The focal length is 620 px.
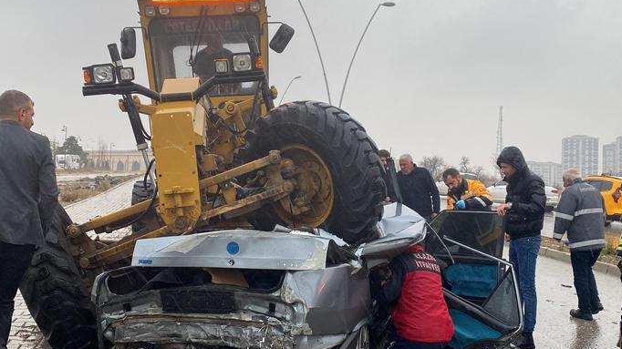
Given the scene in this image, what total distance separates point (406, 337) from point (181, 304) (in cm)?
184

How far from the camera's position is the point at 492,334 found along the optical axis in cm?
530

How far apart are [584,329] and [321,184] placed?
12.3ft

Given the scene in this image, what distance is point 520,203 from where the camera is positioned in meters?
6.30

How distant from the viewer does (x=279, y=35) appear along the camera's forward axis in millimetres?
6516

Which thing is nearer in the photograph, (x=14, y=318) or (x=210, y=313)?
(x=210, y=313)

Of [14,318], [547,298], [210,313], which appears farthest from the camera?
[547,298]

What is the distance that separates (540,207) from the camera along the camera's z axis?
6.21 meters

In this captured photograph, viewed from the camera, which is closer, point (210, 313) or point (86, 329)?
point (210, 313)

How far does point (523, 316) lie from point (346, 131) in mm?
2527

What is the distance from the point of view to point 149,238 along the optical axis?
4.74 meters

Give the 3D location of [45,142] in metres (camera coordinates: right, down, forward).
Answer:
(-1.82, -0.22, 4.25)

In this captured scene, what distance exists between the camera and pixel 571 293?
8776 mm

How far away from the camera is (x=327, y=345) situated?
4.03m

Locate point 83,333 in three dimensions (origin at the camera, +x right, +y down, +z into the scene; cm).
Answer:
(-180, 126, 487)

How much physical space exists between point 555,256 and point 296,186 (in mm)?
8876

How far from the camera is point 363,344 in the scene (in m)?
4.73

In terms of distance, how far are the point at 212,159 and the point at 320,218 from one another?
3.34 ft

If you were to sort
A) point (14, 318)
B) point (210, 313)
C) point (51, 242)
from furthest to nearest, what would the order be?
point (14, 318), point (51, 242), point (210, 313)

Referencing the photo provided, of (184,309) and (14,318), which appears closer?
(184,309)

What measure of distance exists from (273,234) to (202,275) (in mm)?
619

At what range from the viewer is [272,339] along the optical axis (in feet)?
12.7

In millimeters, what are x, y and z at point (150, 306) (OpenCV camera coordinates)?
(-1087, 898, 4193)
